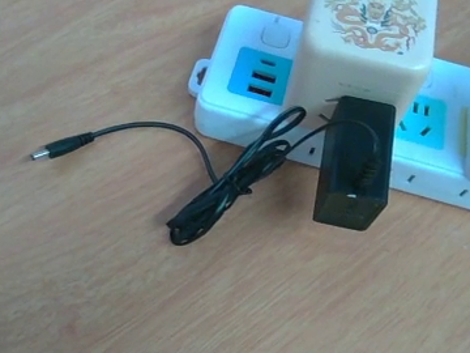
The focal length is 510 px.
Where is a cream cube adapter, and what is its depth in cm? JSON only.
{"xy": [368, 35], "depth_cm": 21.4}
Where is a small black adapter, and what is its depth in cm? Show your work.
Pixel: (354, 161)
Edges: (347, 227), (365, 99)
Span in pixels = √((365 − 347)² + (227 − 99)²) = 129 px
True span ≈ 5.7 cm
Depth = focal length × true span ÷ span in pixels = 510 × 5.7 ÷ 129 = 22.5 cm
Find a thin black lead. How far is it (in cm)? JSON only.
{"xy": [221, 194], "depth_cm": 25.0}
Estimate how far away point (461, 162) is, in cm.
26.5
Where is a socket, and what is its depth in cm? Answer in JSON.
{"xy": [244, 111], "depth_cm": 26.5}
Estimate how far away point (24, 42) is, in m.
0.308
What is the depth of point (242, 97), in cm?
26.8
